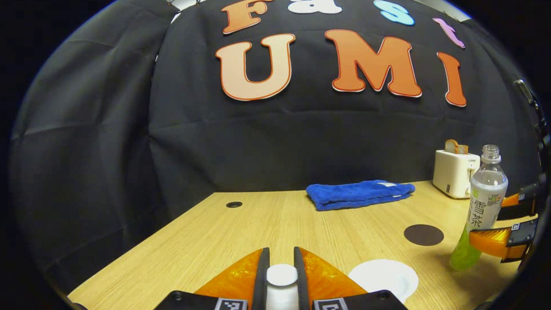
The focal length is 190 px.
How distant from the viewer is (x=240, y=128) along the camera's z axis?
26.08 inches

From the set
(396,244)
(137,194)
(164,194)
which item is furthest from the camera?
(164,194)

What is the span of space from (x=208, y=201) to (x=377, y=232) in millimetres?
572

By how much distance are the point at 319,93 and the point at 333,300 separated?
64.4 centimetres

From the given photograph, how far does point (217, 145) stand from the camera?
68.4 cm

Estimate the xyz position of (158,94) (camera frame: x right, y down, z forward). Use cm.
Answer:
(-47.5, -29.4, 59.9)

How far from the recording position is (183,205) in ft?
2.276

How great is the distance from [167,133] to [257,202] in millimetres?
470

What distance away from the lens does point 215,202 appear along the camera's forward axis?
621 millimetres

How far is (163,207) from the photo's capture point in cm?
62.9

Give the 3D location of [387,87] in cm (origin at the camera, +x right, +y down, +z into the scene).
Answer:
(40.3, -29.4, 53.3)

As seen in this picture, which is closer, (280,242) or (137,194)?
(280,242)

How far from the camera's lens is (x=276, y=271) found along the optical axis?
3.75 inches

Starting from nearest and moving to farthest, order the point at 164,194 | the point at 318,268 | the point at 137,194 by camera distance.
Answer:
the point at 318,268, the point at 137,194, the point at 164,194

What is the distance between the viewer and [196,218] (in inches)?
18.45

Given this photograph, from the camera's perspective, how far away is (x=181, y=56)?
60.2 centimetres

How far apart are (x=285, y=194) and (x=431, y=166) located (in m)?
0.638

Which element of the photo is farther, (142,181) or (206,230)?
(142,181)

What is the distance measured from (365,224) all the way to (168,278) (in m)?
0.440

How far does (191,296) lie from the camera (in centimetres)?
5.5

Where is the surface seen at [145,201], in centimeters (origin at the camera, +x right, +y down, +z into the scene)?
(-48.9, 18.2, 53.5)

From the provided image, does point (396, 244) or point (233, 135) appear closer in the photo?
point (396, 244)

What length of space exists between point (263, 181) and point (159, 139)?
47.1 cm
